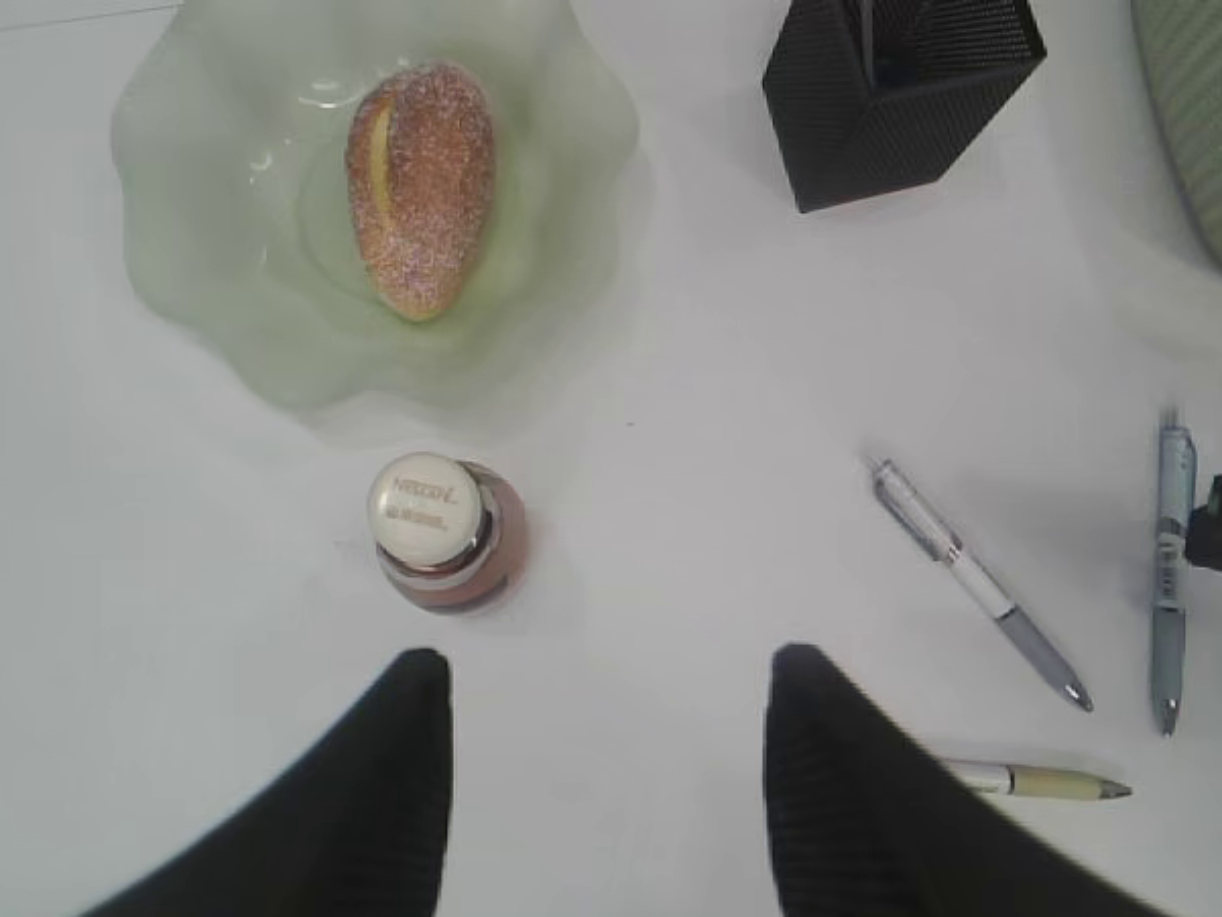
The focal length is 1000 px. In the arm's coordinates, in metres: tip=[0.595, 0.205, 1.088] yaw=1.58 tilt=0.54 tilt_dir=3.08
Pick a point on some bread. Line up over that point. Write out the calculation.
Bread: at (421, 153)
Spot straight below the gripper: (565, 656)
Error right in the image ~ -0.063 m
Error up in the image ~ 0.204 m
Image right, in the arm's axes = (cos(yaw), sin(yaw)) = (cos(1.58), sin(1.58)) = (-0.009, 1.000)
Image up, in the arm's axes = (-sin(yaw), cos(yaw)) = (-1.000, -0.009)
Move = error right * image right + error up * image up = -0.063 * (-0.009, 1.000) + 0.204 * (-1.000, -0.009) = (-0.203, -0.065) m
Target = tip + move = (0.595, 0.205) + (-0.203, -0.065) = (0.392, 0.140) m
Distance to move = sqrt((-0.203)**2 + (-0.065)**2) = 0.213 m
Lined up already (within 0.02 m)? 0.213 >= 0.02, so no
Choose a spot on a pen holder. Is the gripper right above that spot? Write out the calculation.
Pen holder: at (861, 131)
Spot straight below the gripper: (565, 656)
Error right in the image ~ 0.114 m
Error up in the image ~ 0.210 m
Image right, in the arm's axes = (cos(yaw), sin(yaw)) = (cos(1.58), sin(1.58)) = (-0.009, 1.000)
Image up, in the arm's axes = (-sin(yaw), cos(yaw)) = (-1.000, -0.009)
Move = error right * image right + error up * image up = 0.114 * (-0.009, 1.000) + 0.210 * (-1.000, -0.009) = (-0.211, 0.112) m
Target = tip + move = (0.595, 0.205) + (-0.211, 0.112) = (0.384, 0.317) m
Distance to move = sqrt((-0.211)**2 + 0.112**2) = 0.239 m
Lined up (within 0.02 m)? 0.239 >= 0.02, so no
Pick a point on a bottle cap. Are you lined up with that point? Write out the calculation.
Bottle cap: at (425, 503)
Spot straight below the gripper: (565, 656)
Error right in the image ~ -0.044 m
Error up in the image ~ 0.046 m
Image right, in the arm's axes = (cos(yaw), sin(yaw)) = (cos(1.58), sin(1.58)) = (-0.009, 1.000)
Image up, in the arm's axes = (-sin(yaw), cos(yaw)) = (-1.000, -0.009)
Move = error right * image right + error up * image up = -0.044 * (-0.009, 1.000) + 0.046 * (-1.000, -0.009) = (-0.046, -0.044) m
Target = tip + move = (0.595, 0.205) + (-0.046, -0.044) = (0.549, 0.161) m
Distance to move = sqrt((-0.046)**2 + (-0.044)**2) = 0.064 m
Lined up (within 0.02 m)? 0.064 >= 0.02, so no
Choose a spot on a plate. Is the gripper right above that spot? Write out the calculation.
Plate: at (232, 120)
Spot straight below the gripper: (565, 656)
Error right in the image ~ -0.155 m
Error up in the image ~ 0.237 m
Image right, in the arm's axes = (cos(yaw), sin(yaw)) = (cos(1.58), sin(1.58)) = (-0.009, 1.000)
Image up, in the arm's axes = (-sin(yaw), cos(yaw)) = (-1.000, -0.009)
Move = error right * image right + error up * image up = -0.155 * (-0.009, 1.000) + 0.237 * (-1.000, -0.009) = (-0.236, -0.157) m
Target = tip + move = (0.595, 0.205) + (-0.236, -0.157) = (0.359, 0.048) m
Distance to move = sqrt((-0.236)**2 + (-0.157)**2) = 0.283 m
Lined up (within 0.02 m)? 0.283 >= 0.02, so no
